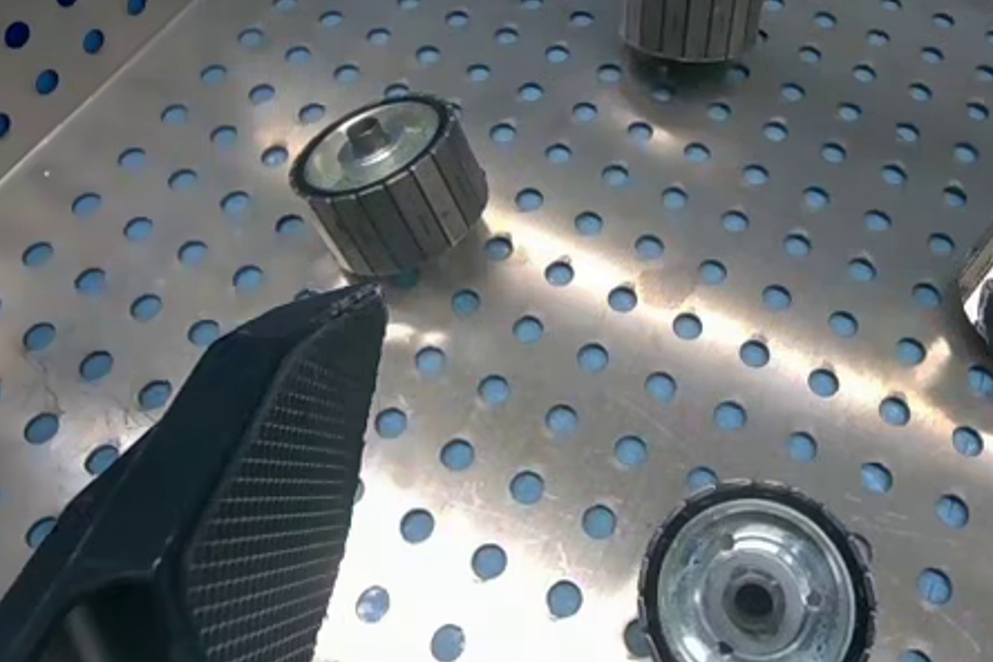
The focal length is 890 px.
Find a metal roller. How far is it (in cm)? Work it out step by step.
Position in the image: (394, 180)
Opposite edges: (318, 222), (468, 147)
Size in pixels = √((468 − 318)² + (222 − 147)²) = 168 px
Real size ≈ 4.1 cm
Distance = focal length × real size / size in pixels = 890 × 4.1 / 168 = 21.7 cm
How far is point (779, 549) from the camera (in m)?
0.185
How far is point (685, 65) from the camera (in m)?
0.278
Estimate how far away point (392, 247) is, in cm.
21.9
